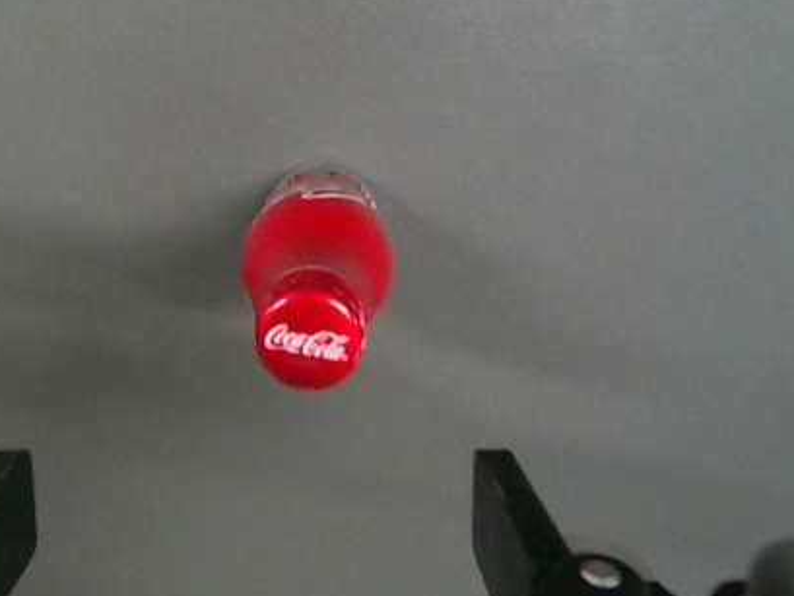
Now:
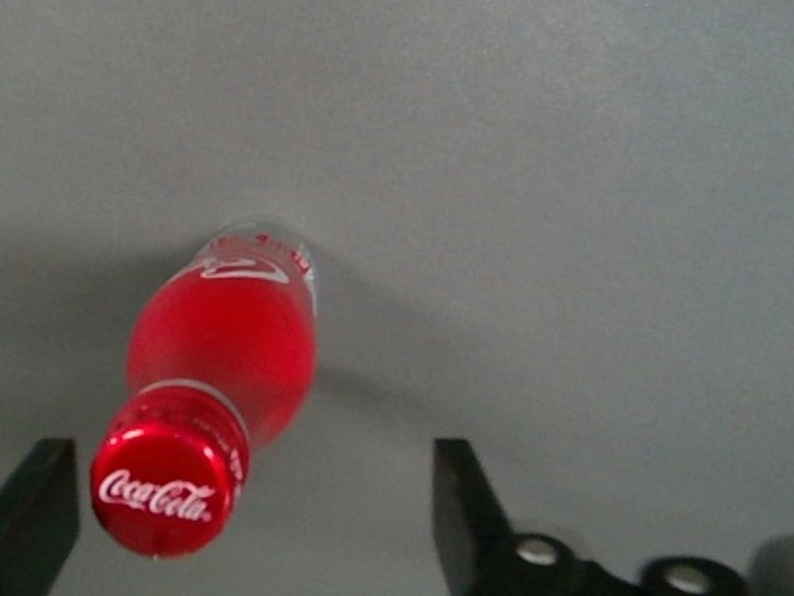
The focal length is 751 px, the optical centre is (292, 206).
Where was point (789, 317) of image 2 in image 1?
[786, 238]
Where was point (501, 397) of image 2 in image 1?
[535, 312]
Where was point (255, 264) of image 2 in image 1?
[339, 189]
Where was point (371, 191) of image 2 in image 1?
[421, 134]
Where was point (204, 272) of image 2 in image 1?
[303, 194]
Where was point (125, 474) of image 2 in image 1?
[284, 327]
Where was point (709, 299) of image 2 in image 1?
[717, 224]
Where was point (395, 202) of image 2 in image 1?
[441, 144]
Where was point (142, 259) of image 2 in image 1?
[221, 197]
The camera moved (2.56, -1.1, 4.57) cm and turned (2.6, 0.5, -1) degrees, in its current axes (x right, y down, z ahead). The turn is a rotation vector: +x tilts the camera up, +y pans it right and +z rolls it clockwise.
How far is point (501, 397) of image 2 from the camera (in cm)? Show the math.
Same point in image 1: (535, 312)
Lens distortion: small
Corrected for the turn = (535, 312) rotated by (-2.6, -0.5, 1) degrees = (527, 351)
Shift in y = 351 − 397 = -46 px
Pixels from centre = 351 − 206 = 145 px
Depth = (focal length × move down − pixels from centre × move ahead) / shift = (751 × (-1.1) − 145 × 4.57) / (-46) = (-826.1 − 662.65) / (-46) = -1488.75 / (-46) = 32.4 cm
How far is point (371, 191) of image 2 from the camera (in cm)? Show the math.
Same point in image 1: (421, 134)
Lens distortion: small
Corrected for the turn = (421, 134) rotated by (-2.6, -0.5, 1) degrees = (415, 171)
Shift in x = 415 − 371 = 44 px
Pixels from centre = 415 − 292 = 123 px
Depth = (focal length × move right − pixels from centre × move ahead) / shift = (751 × 2.56 − 123 × 4.57) / 44 = (1922.56 − 562.11) / 44 = 1360.45 / 44 = 30.9 cm
